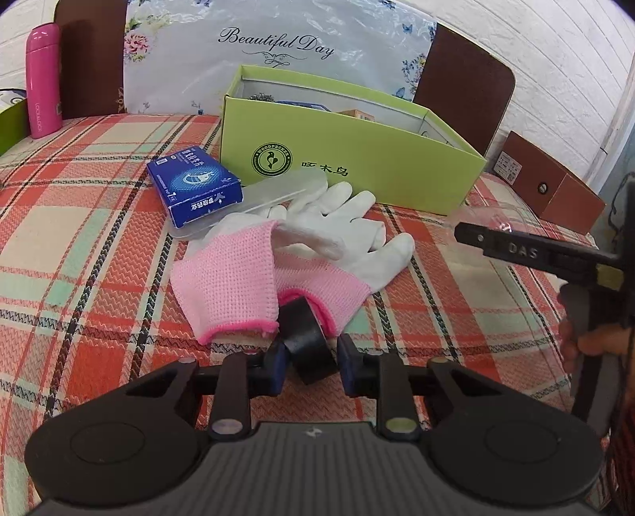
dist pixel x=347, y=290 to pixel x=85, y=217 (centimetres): 22
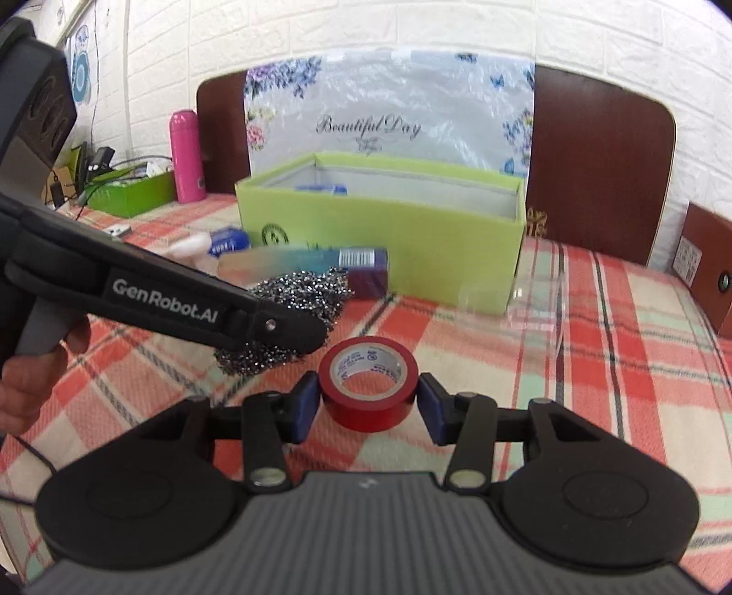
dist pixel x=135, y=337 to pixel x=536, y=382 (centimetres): 33
